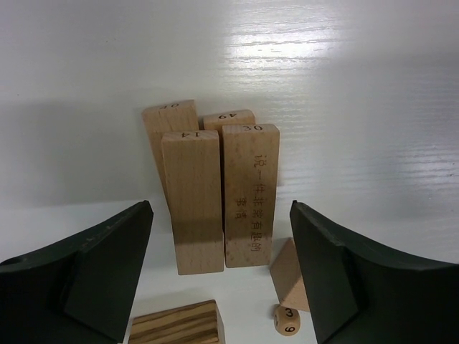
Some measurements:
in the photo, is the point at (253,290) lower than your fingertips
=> Yes.
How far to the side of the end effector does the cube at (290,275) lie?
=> My estimate is 4.1cm right.
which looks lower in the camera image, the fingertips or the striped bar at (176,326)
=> The striped bar at (176,326) is lower in the camera image.
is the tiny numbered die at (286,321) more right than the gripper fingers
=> yes
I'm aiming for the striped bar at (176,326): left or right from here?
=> Hmm, left.
